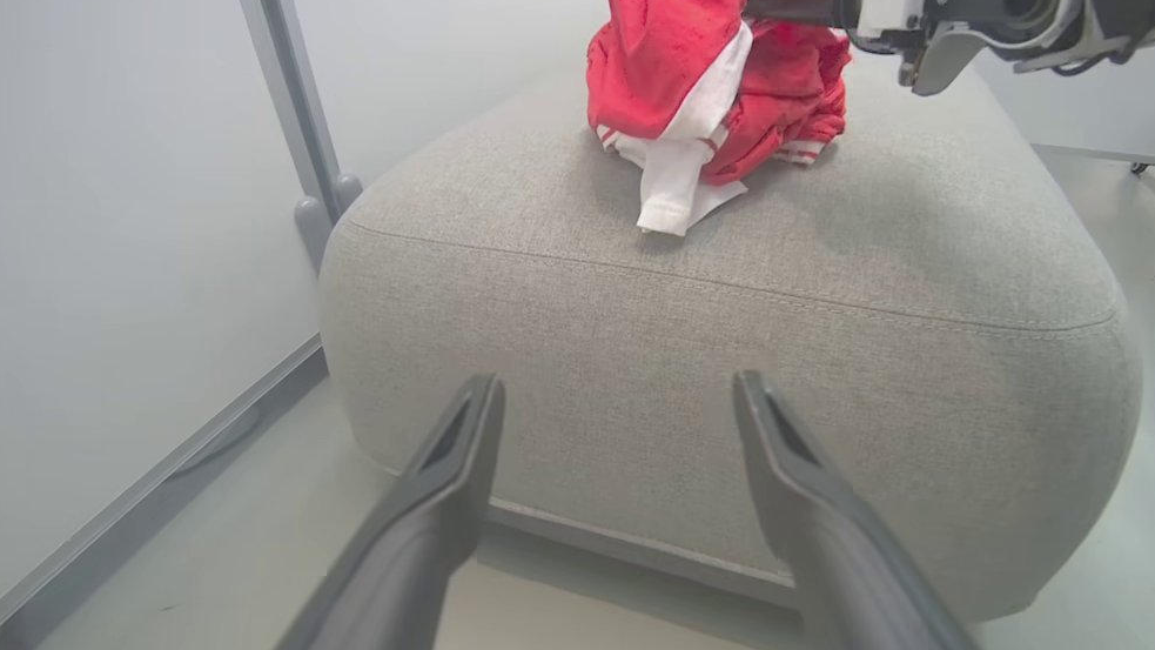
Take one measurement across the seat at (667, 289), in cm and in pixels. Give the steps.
True span ≈ 50.4 cm
Endpoints: (338, 225), (1141, 382)
Apparent span = √((1141 − 338)² + (382 − 225)²) = 818 px
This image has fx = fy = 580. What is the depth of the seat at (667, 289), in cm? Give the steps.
Depth = focal length × true span ÷ apparent span = 580 × 50.4 ÷ 818 = 35.7 cm
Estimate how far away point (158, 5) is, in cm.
47.9
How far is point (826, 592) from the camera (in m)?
0.067
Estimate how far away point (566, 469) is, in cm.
40.2
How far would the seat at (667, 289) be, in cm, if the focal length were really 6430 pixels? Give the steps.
Depth = focal length × true span ÷ apparent span = 6430 × 50.4 ÷ 818 = 396.2 cm
